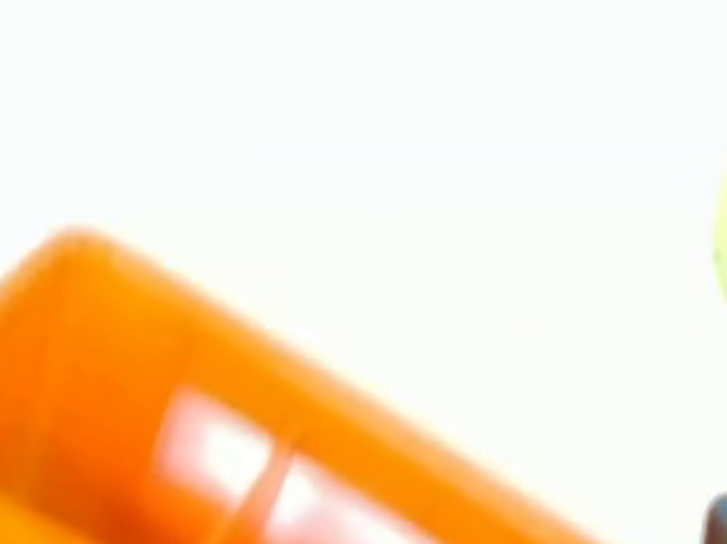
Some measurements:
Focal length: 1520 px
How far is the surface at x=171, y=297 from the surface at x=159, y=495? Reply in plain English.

5.9 centimetres

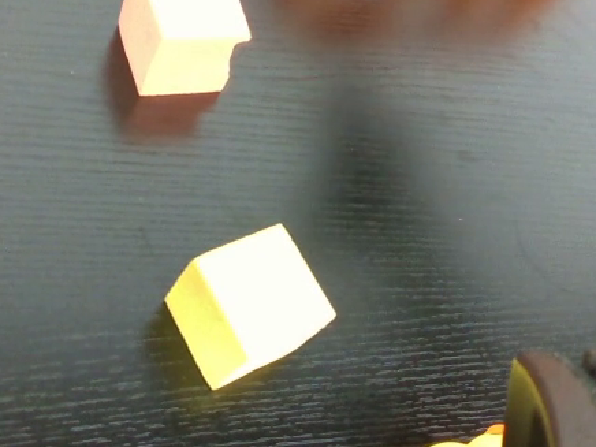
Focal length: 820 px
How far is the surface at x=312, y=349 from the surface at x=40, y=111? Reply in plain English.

13.4 centimetres

